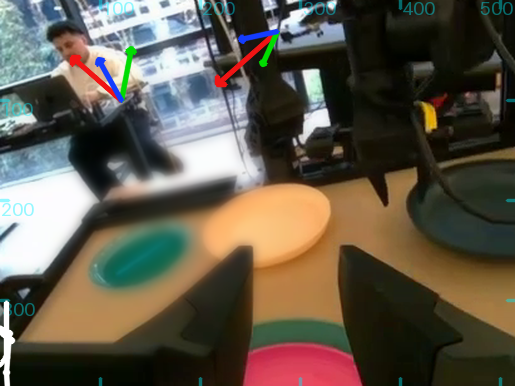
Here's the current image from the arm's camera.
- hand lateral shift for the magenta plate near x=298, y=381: 0.026 meters to the right.
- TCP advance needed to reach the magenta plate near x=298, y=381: 0.179 meters.
